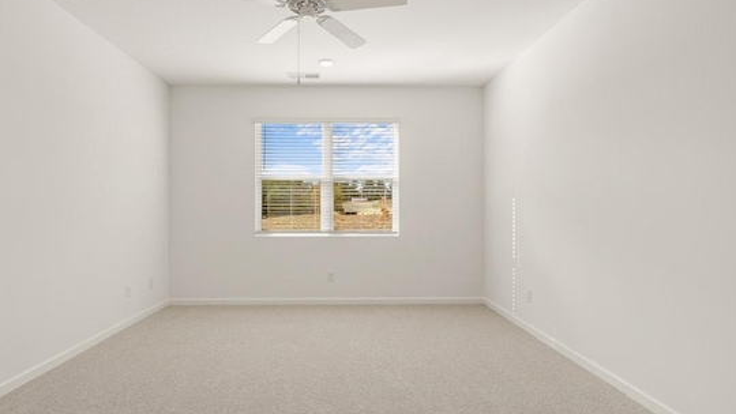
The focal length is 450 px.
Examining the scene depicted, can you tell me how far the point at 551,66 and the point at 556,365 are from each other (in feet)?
7.70

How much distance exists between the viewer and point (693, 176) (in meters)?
2.30

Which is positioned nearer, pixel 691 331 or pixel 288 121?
pixel 691 331

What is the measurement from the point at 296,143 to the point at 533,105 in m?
2.70

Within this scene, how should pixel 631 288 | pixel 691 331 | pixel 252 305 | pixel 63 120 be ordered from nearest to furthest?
1. pixel 691 331
2. pixel 631 288
3. pixel 63 120
4. pixel 252 305

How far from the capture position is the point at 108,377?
285 centimetres

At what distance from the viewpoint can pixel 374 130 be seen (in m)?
5.45

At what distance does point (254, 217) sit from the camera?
5.22 metres

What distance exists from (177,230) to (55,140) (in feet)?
7.05

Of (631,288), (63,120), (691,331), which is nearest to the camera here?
(691,331)

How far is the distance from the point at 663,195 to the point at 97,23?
4077 millimetres

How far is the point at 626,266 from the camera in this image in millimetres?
2791

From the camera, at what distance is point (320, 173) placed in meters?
5.43

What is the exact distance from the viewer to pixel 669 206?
8.03 feet

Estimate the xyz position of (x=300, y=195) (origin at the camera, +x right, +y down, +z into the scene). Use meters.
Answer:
(-0.83, -0.14, 5.40)

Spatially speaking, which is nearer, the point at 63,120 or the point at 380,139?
the point at 63,120

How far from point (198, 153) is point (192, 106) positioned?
1.81 ft

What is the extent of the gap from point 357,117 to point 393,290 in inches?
82.8

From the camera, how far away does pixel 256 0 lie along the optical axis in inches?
98.6

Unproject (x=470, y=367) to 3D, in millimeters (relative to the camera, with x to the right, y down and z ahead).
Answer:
(722, 1132, 3176)

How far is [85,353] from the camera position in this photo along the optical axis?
3362 mm

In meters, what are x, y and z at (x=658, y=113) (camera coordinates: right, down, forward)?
(1.59, -0.51, 2.54)

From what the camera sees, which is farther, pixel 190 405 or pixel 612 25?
pixel 612 25
